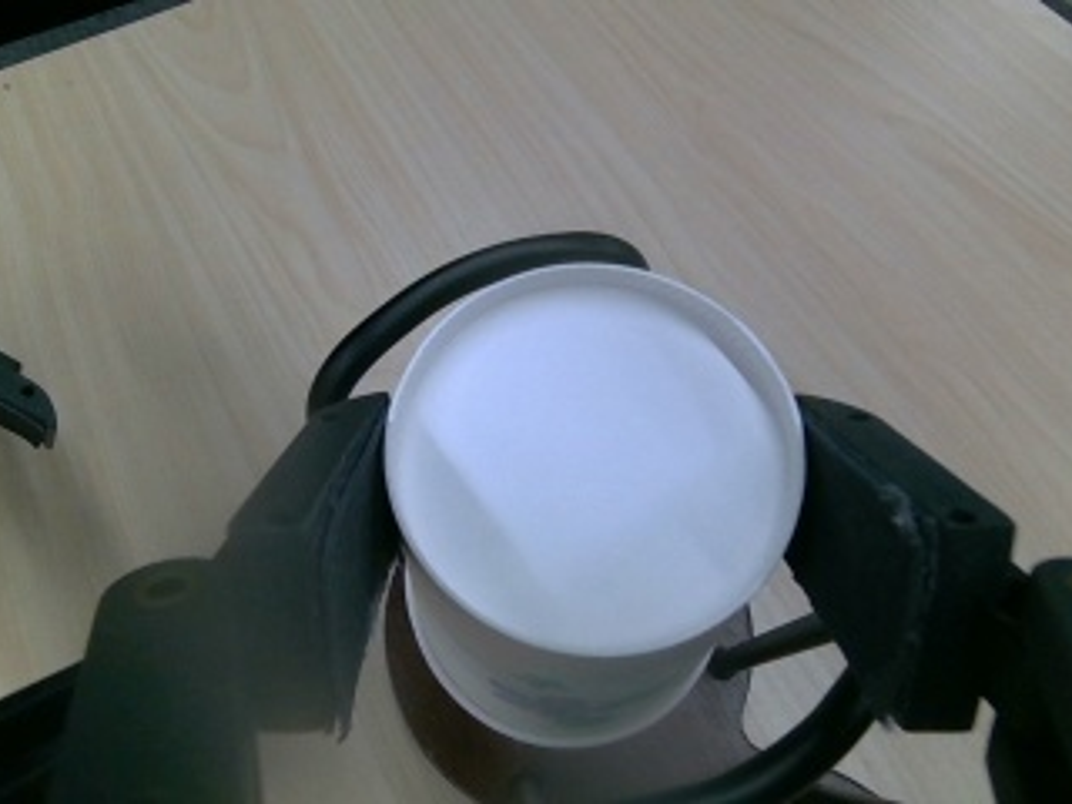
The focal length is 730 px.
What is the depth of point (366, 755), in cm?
20.7
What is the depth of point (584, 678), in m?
0.08
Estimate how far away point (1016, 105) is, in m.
0.31
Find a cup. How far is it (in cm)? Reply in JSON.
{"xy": [591, 460], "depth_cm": 8.7}
